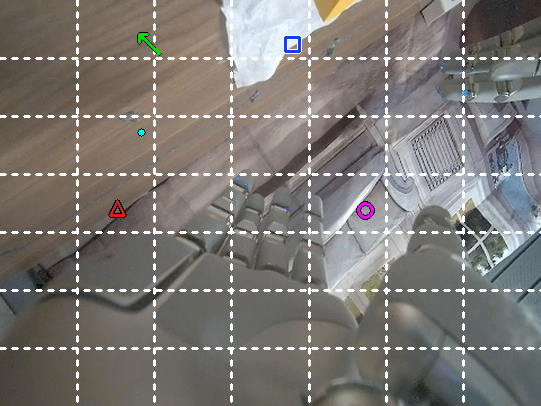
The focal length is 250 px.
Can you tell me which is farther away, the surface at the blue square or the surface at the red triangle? the surface at the red triangle
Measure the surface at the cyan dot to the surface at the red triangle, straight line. 17.6 in
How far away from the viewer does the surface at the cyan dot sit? 11.0 in
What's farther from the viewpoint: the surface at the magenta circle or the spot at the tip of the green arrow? the surface at the magenta circle
